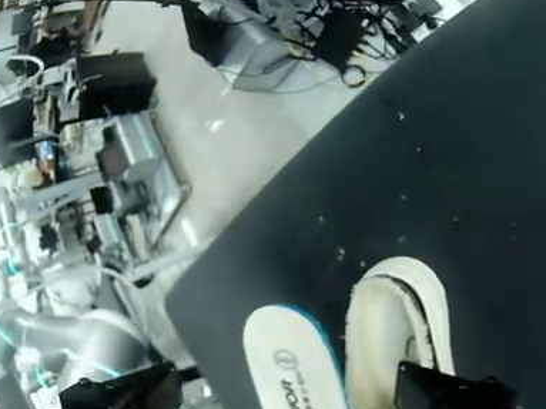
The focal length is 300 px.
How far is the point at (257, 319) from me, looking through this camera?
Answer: 15.5 cm
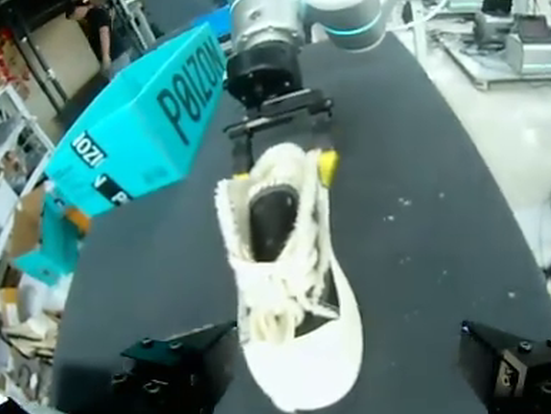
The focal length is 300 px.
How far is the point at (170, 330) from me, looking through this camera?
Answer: 30.6 cm
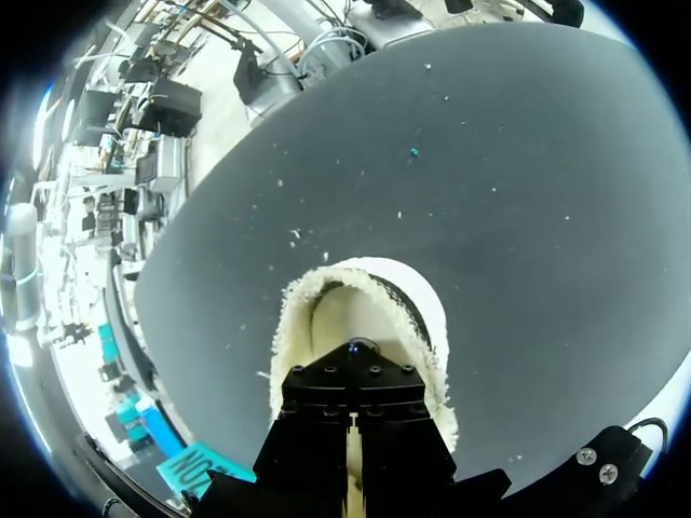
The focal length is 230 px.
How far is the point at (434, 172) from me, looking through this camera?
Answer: 10.5 cm
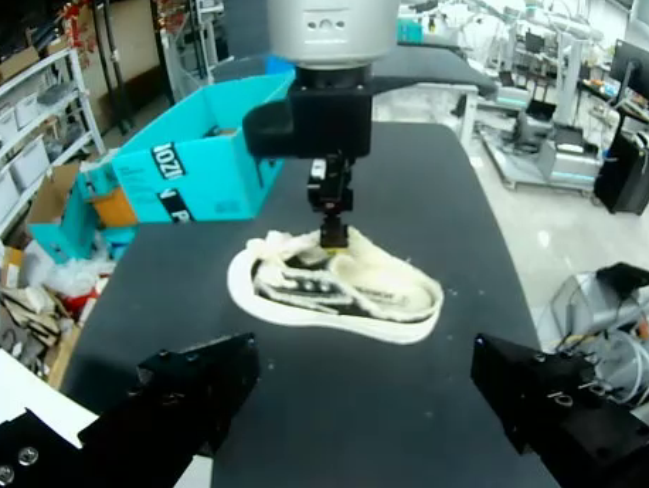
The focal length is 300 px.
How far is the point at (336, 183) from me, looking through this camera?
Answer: 24.7 cm
